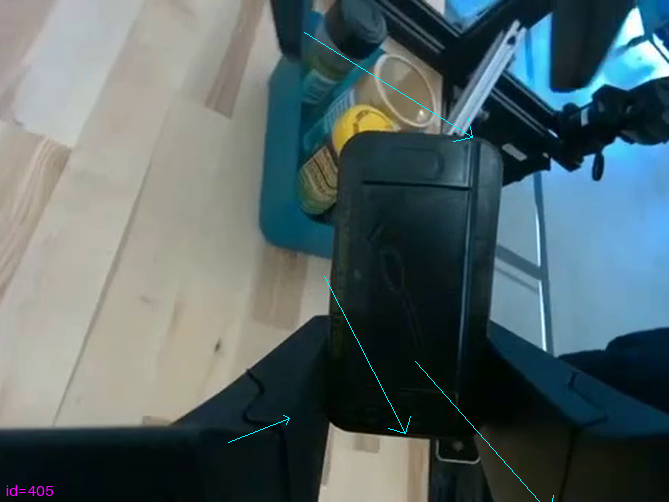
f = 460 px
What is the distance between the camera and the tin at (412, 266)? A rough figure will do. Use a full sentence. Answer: From the lens, the tin at (412, 266) is about 84 millimetres away.
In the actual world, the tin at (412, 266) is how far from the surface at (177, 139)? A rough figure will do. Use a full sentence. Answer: As the crow flies, the tin at (412, 266) to the surface at (177, 139) is 296 millimetres.
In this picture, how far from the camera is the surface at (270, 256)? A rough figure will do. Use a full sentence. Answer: Looking through the camera, the surface at (270, 256) is about 351 millimetres away.
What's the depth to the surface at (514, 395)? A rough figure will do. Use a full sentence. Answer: Measured from the camera, the surface at (514, 395) is 73 millimetres away.
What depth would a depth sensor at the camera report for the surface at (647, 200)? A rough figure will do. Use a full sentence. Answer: Measured from the camera, the surface at (647, 200) is 3047 millimetres away.
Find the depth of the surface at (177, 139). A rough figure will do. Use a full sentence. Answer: The camera sees the surface at (177, 139) at a depth of 337 millimetres.
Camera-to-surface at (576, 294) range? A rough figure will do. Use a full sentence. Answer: The distance between the lens and the surface at (576, 294) is 2155 millimetres.
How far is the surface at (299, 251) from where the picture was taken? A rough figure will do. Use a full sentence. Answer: The camera sees the surface at (299, 251) at a depth of 356 millimetres.
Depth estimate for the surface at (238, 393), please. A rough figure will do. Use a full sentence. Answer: The photo places the surface at (238, 393) at a depth of 68 millimetres.
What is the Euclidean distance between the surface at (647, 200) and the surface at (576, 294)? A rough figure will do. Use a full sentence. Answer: The segment joining the surface at (647, 200) and the surface at (576, 294) has a length of 1450 millimetres.
